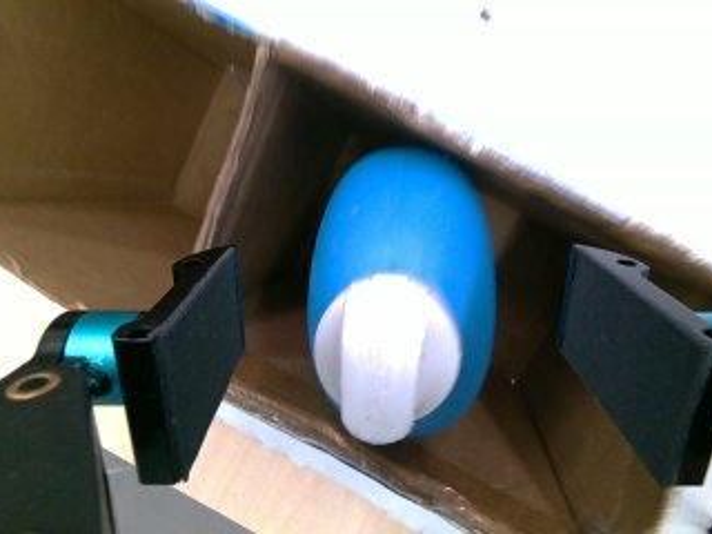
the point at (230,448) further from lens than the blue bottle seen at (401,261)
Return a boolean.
true
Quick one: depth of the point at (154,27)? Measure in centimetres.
22.4 centimetres
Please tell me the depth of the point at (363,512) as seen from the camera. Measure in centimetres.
33.3 centimetres
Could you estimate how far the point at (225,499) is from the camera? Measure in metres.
0.349 metres
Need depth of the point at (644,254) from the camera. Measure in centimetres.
13.5 centimetres
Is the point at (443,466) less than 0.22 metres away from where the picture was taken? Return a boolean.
true
